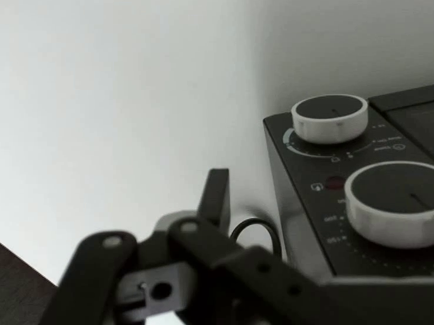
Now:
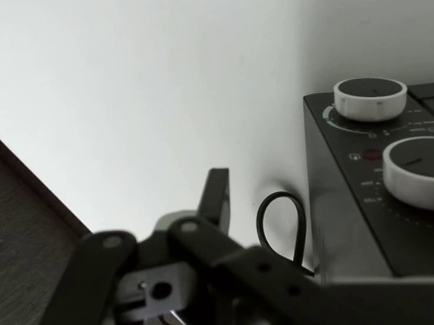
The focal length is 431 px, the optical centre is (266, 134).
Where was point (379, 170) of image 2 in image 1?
[342, 201]
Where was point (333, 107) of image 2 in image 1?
[293, 130]
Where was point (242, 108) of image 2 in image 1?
[201, 136]
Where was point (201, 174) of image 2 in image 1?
[165, 209]
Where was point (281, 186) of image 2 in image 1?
[251, 213]
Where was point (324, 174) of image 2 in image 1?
[292, 200]
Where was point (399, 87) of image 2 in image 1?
[359, 104]
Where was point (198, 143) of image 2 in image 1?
[158, 176]
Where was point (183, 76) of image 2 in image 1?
[134, 109]
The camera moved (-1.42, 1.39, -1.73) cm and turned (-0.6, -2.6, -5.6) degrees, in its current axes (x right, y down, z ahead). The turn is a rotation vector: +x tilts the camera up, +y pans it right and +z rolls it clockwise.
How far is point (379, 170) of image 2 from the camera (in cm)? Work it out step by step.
Match in image 1: (342, 201)
Lens distortion: small
Corrected for the turn = (342, 201) rotated by (0.6, 2.6, 5.6) degrees = (355, 205)
Parallax in y = 205 − 170 = 35 px
Pixels from centre = 205 − 134 = 71 px
Depth = (focal length × move down − pixels from centre × move ahead) / parallax = (431 × 1.39 − 71 × (-1.73)) / 35 = (599.09 − (-122.83)) / 35 = 721.92 / 35 = 20.6 cm
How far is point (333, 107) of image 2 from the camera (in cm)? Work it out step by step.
Match in image 1: (293, 130)
Lens distortion: small
Corrected for the turn = (293, 130) rotated by (0.6, 2.6, 5.6) degrees = (313, 129)
Parallax in y = 129 − 107 = 22 px
Pixels from centre = 129 − 134 = -5 px
Depth = (focal length × move down − pixels from centre × move ahead) / parallax = (431 × 1.39 − (-5) × (-1.73)) / 22 = (599.09 − 8.65) / 22 = 590.44 / 22 = 26.8 cm
